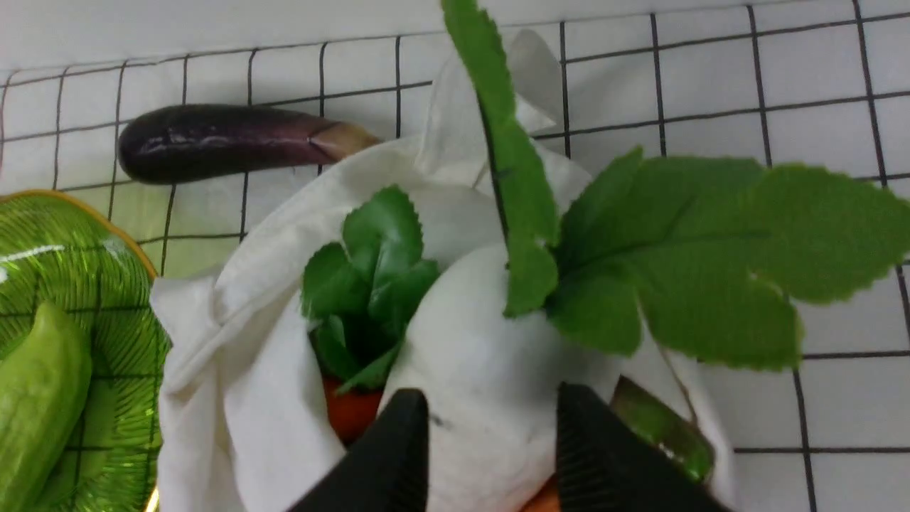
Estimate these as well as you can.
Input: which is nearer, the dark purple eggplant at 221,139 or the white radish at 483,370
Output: The white radish
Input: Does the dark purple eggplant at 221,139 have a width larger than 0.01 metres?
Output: Yes
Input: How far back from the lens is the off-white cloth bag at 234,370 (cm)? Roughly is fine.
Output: About 22 centimetres
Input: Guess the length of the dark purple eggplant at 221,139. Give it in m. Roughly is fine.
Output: About 0.14 metres
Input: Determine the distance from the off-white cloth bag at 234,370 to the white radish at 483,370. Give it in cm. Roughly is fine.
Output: About 12 centimetres
